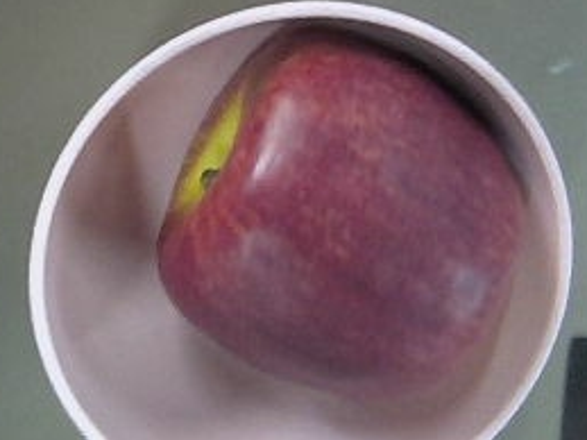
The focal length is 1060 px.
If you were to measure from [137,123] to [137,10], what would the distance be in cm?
2.9

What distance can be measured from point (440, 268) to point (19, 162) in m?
0.112

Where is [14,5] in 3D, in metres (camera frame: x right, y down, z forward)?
(-0.069, -0.053, 0.253)

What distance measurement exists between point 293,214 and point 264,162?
1.2cm

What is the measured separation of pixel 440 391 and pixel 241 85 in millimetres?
93

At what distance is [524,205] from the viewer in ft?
0.807

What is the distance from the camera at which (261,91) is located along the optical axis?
0.220m

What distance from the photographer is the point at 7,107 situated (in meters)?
0.261

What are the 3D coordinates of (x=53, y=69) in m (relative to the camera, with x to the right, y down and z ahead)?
(-0.060, -0.038, 0.260)

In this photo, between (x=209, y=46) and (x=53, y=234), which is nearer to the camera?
(x=53, y=234)

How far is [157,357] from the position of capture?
0.277 meters

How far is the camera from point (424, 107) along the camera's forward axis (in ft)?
0.725

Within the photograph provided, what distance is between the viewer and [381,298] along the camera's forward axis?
21.9 centimetres

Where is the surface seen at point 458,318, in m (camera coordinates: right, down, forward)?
(0.033, 0.020, 0.225)

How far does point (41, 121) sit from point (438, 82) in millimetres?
101

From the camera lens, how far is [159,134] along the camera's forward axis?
0.272 meters

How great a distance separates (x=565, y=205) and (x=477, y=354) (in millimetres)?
49

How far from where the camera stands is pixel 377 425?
0.892ft

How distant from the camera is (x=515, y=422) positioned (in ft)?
1.058
